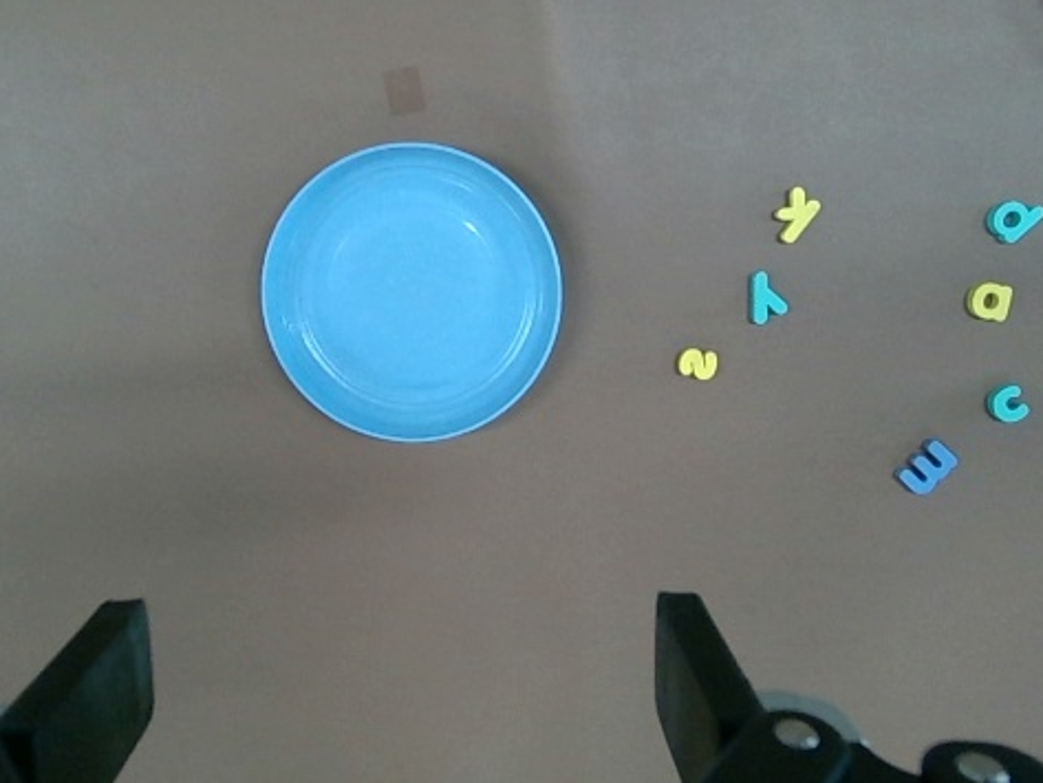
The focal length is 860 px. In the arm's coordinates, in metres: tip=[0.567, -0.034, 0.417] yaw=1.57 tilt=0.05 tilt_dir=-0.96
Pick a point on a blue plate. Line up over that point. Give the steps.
Blue plate: pixel (409, 292)
Where the gripper would land: (470, 311)
Offset right in the image ≈ -0.041 m
Offset up in the image ≈ 0.014 m
Image right, in the arm's axes = (cos(yaw), sin(yaw)) = (cos(1.57), sin(1.57)) = (0.001, 1.000)
Image up, in the arm's axes = (-sin(yaw), cos(yaw)) = (-1.000, 0.001)
Move = offset right × image right + offset up × image up = -0.041 × (0.001, 1.000) + 0.014 × (-1.000, 0.001) = (-0.014, -0.041) m
Target = tip + move = (0.567, -0.034) + (-0.014, -0.041) = (0.553, -0.075) m
Length of the move = √((-0.014)² + (-0.041)²) = 0.043 m
Lined up already (within 0.02 m)? 0.043 ≥ 0.02, so no
